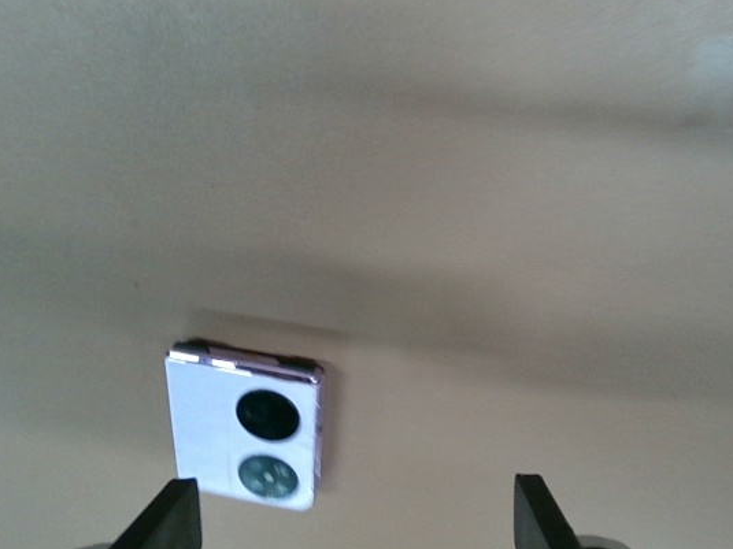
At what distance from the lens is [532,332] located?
0.221 m

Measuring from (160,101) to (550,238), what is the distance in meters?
0.160

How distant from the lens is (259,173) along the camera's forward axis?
0.704 feet

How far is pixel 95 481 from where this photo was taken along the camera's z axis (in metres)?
0.317

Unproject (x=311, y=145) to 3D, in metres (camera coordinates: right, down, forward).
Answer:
(-0.021, -0.049, 0.205)

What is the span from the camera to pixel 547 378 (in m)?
0.229

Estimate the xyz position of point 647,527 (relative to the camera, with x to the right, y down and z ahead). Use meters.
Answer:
(0.140, 0.127, 0.254)

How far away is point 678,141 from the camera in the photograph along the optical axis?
0.589 ft

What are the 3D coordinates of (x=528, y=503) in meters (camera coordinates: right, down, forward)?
(0.041, 0.057, 0.129)

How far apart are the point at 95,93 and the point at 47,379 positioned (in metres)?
0.161

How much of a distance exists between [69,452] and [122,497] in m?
0.041

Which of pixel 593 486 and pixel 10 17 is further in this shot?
pixel 593 486

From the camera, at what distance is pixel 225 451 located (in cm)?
26.6

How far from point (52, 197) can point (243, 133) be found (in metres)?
0.096

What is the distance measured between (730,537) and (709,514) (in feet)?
0.063

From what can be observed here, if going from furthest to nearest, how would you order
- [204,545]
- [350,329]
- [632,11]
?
[204,545], [350,329], [632,11]

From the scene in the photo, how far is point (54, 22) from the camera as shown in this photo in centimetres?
20.5

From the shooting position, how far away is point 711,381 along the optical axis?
0.214 m

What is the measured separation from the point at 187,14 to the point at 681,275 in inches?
8.21

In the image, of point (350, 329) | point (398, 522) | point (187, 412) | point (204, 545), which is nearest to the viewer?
point (350, 329)

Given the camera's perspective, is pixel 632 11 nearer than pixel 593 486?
Yes

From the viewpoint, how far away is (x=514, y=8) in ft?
0.566

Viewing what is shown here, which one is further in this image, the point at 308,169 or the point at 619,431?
the point at 619,431
